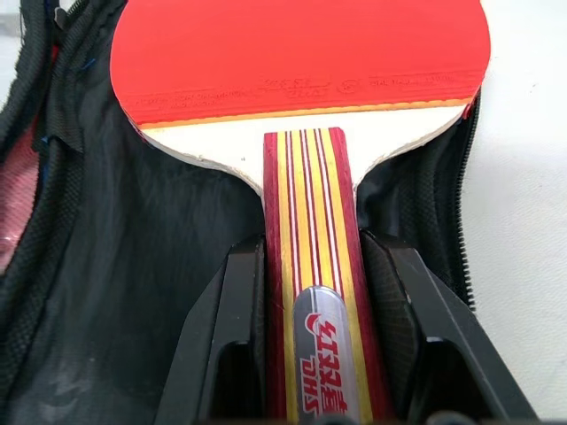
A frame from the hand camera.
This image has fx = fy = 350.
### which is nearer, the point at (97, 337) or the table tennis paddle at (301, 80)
The point at (97, 337)

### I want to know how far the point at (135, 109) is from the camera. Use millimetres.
123 millimetres

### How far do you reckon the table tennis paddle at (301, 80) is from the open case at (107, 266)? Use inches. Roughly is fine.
4 inches

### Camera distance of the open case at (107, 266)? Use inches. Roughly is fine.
4 inches

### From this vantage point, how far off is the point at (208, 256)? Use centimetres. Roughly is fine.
11 centimetres

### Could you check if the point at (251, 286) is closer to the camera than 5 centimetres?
No

